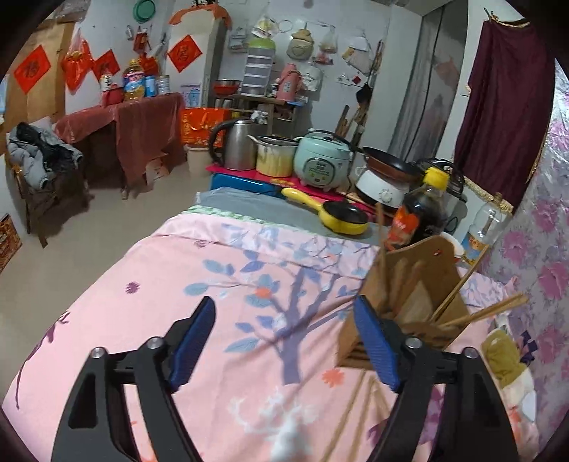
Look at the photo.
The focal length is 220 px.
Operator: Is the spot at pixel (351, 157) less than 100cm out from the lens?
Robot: yes
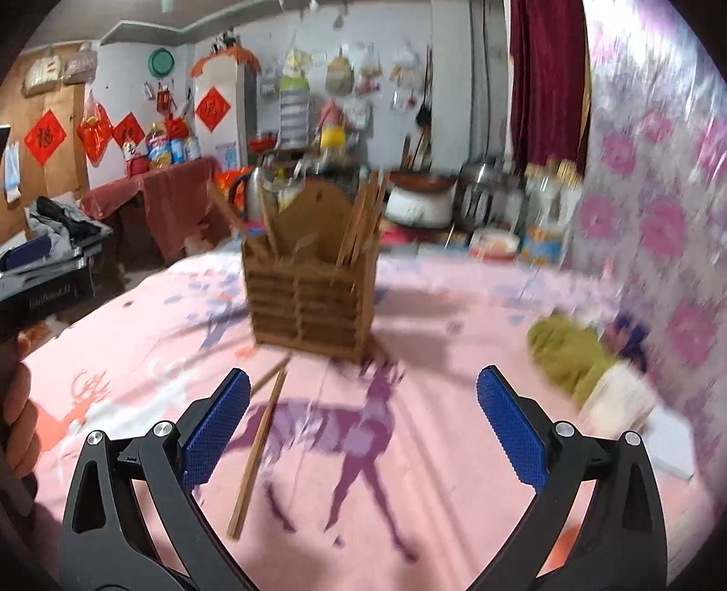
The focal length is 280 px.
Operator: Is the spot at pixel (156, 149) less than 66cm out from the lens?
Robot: no
